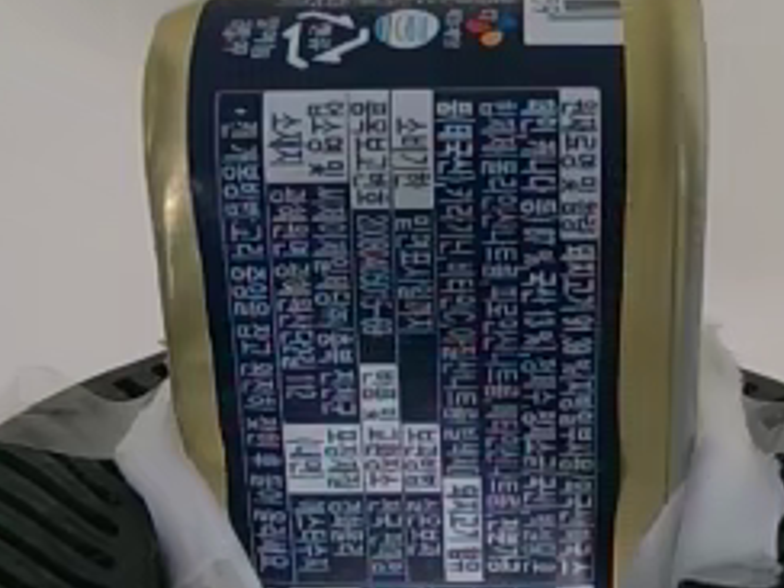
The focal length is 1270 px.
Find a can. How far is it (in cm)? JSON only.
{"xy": [435, 187], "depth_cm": 9.7}
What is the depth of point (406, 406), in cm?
10.2
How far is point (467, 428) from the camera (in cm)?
10.3
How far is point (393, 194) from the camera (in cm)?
9.7
